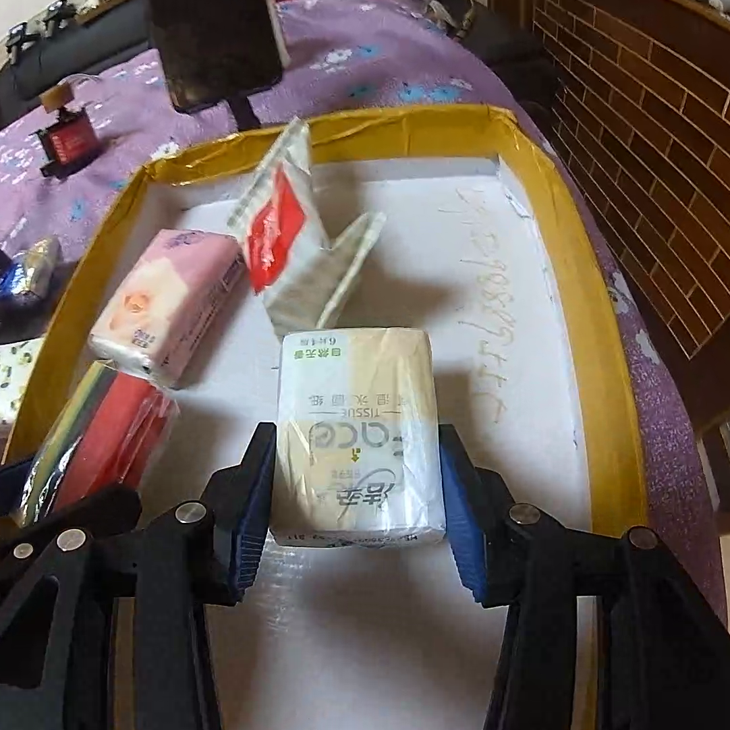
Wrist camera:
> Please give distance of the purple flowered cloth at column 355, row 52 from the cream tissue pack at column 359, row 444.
15 in
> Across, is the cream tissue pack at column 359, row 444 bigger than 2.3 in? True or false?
False
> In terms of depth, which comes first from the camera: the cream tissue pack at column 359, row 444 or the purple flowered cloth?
The cream tissue pack
